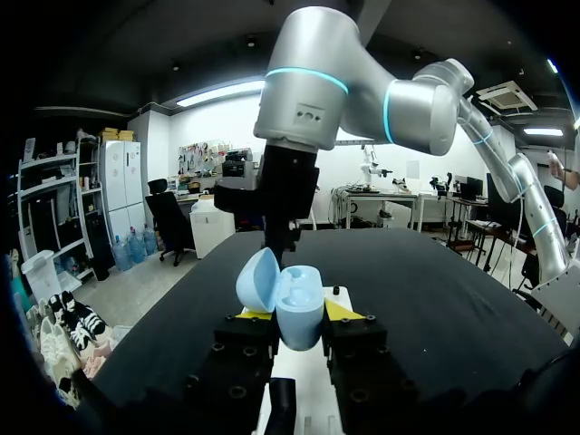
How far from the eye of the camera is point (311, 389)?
133 millimetres

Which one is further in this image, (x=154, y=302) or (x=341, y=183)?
(x=341, y=183)

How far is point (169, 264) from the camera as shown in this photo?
6.652ft

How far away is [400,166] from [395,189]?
81.9cm

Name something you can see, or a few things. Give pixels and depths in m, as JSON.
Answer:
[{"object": "pale blue earbud case", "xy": [301, 329], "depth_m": 0.091}]

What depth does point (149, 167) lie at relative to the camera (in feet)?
7.985

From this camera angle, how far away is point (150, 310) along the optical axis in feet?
0.753

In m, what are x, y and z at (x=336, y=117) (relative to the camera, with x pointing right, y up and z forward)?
(0.034, 0.115, 0.172)

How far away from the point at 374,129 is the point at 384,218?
2845 millimetres

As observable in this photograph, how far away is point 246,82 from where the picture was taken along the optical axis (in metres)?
2.118

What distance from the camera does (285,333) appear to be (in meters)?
0.093

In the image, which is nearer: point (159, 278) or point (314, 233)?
point (314, 233)

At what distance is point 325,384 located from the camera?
0.138 m

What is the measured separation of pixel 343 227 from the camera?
8.899ft

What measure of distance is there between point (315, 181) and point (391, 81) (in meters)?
0.154

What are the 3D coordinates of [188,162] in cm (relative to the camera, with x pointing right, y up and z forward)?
(-214.3, 122.0, 294.2)

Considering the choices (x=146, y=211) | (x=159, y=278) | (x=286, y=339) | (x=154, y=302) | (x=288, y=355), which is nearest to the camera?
(x=286, y=339)

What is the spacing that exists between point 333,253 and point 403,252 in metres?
0.193
